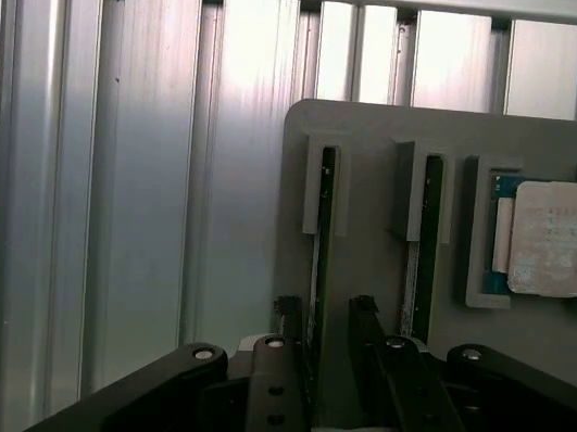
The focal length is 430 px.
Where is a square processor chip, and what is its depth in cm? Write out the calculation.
Location: (554, 238)
Edges: (559, 297), (569, 182)
Size in pixels = √((569 − 559)² + (297 − 182)²) = 115 px
True size ≈ 4.4 cm
Depth = focal length × true size / size in pixels = 430 × 4.4 / 115 = 16.5 cm
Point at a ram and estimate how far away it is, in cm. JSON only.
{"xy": [325, 227], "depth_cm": 14.9}
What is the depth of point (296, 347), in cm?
10.7
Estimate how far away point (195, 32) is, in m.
0.174
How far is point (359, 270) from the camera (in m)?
0.171
